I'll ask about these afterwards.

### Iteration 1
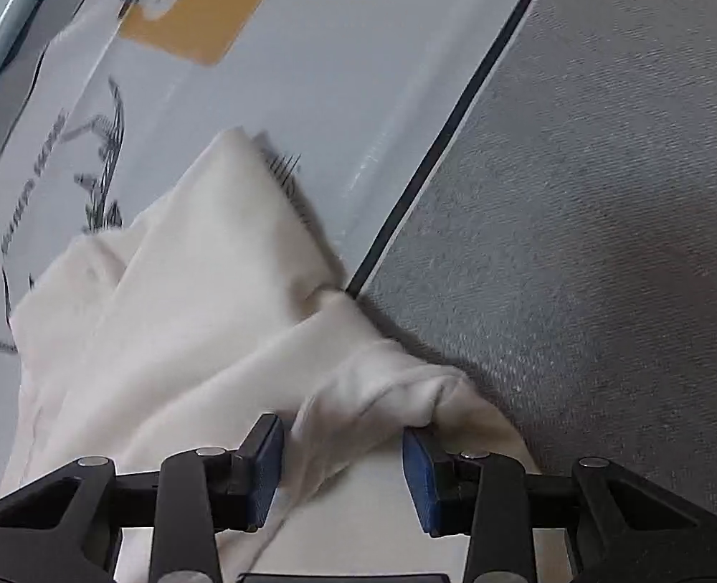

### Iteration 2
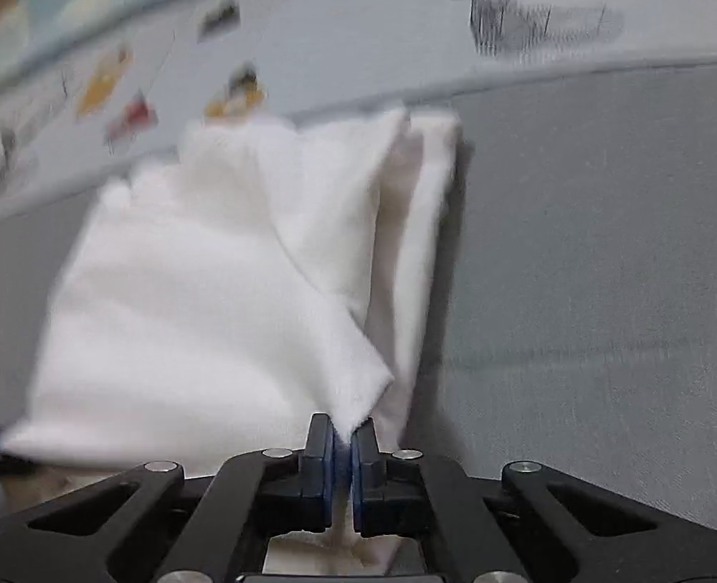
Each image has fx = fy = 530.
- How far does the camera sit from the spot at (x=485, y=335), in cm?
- about 25.6 centimetres
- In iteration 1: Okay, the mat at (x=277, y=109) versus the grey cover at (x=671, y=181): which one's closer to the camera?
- the grey cover
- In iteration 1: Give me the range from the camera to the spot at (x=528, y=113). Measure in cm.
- about 16.8 centimetres
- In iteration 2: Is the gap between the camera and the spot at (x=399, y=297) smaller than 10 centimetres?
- nope
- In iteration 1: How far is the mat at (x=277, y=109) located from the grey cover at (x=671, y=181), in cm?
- about 15.6 centimetres
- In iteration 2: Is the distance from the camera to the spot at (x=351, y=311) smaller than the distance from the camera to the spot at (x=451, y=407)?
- yep
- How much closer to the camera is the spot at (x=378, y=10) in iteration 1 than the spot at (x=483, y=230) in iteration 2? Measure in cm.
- 8.3 centimetres
